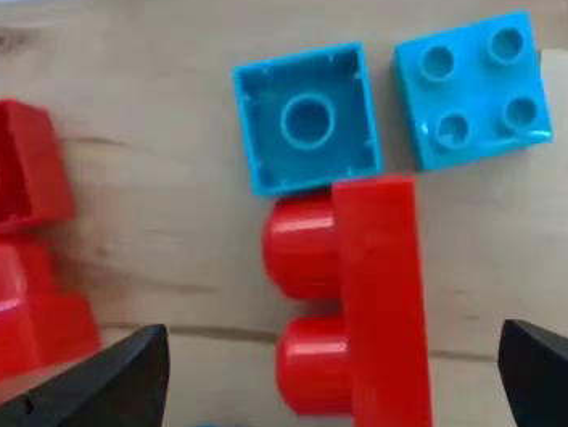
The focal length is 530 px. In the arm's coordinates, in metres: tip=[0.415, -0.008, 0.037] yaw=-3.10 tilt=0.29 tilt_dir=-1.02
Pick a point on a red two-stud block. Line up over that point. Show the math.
Red two-stud block: pixel (340, 234)
Going straight down, the gripper lands at: (351, 339)
Gap right in the picture ~ -0.003 m
Gap up in the picture ~ 0.024 m
Picture right, in the arm's axes = (cos(yaw), sin(yaw)) = (cos(-3.10), sin(-3.10)) = (-0.999, -0.042)
Picture up, in the arm's axes = (-sin(yaw), cos(yaw)) = (0.042, -0.999)
Move = gap right * picture right + gap up * picture up = -0.003 * (-0.999, -0.042) + 0.024 * (0.042, -0.999) = (0.004, -0.024) m
Goal = tip + move = (0.415, -0.008) + (0.004, -0.024) = (0.419, -0.032) m
Length of the move = sqrt(0.004**2 + (-0.024)**2) = 0.024 m
Lined up already (within 0.02 m)? 0.024 >= 0.02, so no
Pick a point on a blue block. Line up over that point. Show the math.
Blue block: pixel (469, 79)
Going straight down, the gripper lands at: (351, 339)
Gap right in the picture ~ 0.027 m
Gap up in the picture ~ 0.061 m
Picture right, in the arm's axes = (cos(yaw), sin(yaw)) = (cos(-3.10), sin(-3.10)) = (-0.999, -0.042)
Picture up, in the arm's axes = (-sin(yaw), cos(yaw)) = (0.042, -0.999)
Move = gap right * picture right + gap up * picture up = 0.027 * (-0.999, -0.042) + 0.061 * (0.042, -0.999) = (-0.024, -0.062) m
Goal = tip + move = (0.415, -0.008) + (-0.024, -0.062) = (0.391, -0.070) m
Length of the move = sqrt((-0.024)**2 + (-0.062)**2) = 0.066 m
Lined up already (within 0.02 m)? 0.066 >= 0.02, so no
